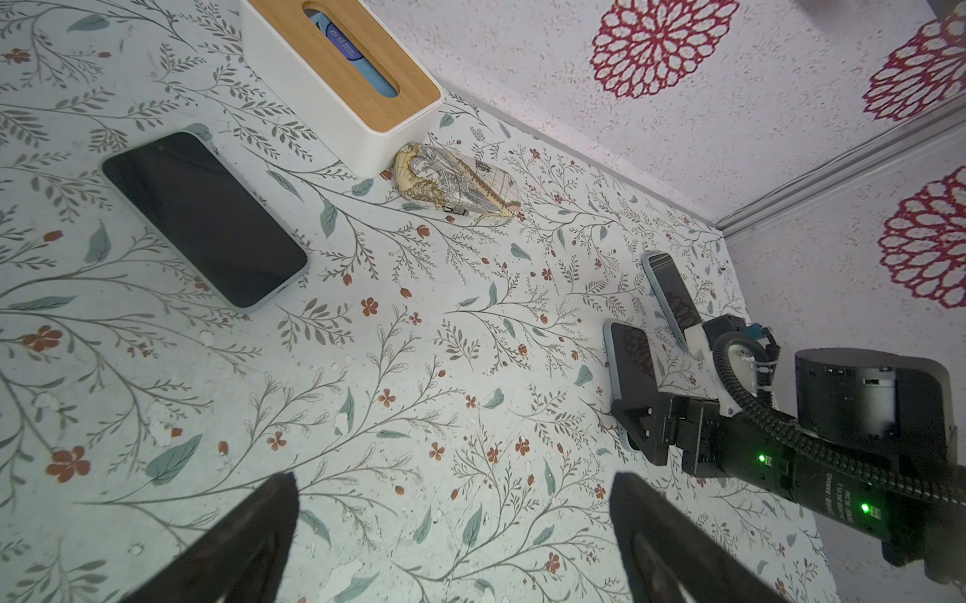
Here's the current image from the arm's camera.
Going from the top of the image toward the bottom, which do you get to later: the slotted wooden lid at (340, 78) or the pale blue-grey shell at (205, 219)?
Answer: the pale blue-grey shell
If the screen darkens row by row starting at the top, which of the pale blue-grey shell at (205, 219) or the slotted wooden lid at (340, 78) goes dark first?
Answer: the slotted wooden lid
